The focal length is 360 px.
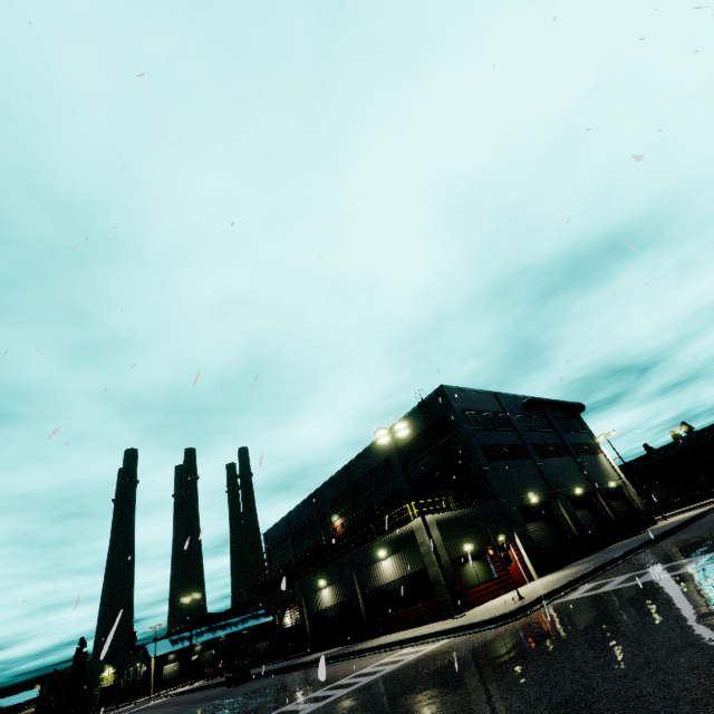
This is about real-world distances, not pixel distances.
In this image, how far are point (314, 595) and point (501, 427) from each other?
21.2 meters

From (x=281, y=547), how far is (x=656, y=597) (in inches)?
1950

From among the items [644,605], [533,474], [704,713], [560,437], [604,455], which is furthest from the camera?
[604,455]

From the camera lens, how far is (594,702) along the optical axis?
486 centimetres

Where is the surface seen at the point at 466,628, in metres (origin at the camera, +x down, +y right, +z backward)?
(10.64, 4.30, -13.98)

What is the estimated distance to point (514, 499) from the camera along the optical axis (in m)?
26.6

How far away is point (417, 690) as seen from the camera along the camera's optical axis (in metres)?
8.49

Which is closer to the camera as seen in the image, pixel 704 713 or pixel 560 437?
pixel 704 713

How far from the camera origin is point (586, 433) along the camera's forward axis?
42344 millimetres

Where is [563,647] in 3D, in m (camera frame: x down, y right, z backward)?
(6.32, 4.50, -7.76)

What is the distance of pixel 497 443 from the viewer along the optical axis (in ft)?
99.4

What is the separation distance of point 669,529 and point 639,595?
21.3m

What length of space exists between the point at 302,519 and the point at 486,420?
28325 mm

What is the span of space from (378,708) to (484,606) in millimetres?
12586

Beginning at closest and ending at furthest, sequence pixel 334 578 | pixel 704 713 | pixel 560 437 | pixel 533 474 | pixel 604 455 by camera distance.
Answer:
pixel 704 713
pixel 334 578
pixel 533 474
pixel 560 437
pixel 604 455

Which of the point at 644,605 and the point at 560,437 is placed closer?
the point at 644,605

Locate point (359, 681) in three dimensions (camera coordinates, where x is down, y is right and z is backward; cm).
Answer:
(1092, 9, -1203)

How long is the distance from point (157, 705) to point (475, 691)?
46.5 meters

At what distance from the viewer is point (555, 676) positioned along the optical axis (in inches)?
247

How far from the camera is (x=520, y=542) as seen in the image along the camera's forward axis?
23.8 meters

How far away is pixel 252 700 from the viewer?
54.0 feet

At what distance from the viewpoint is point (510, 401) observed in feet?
120

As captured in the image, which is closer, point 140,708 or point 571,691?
point 571,691
